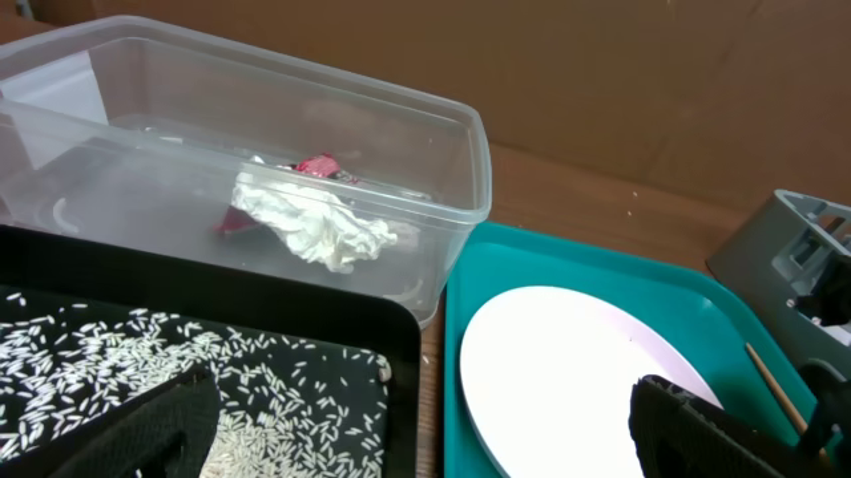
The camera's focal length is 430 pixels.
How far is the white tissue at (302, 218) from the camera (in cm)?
25.2
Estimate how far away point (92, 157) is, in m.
0.242
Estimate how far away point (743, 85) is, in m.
0.538
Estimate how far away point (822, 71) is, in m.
0.522
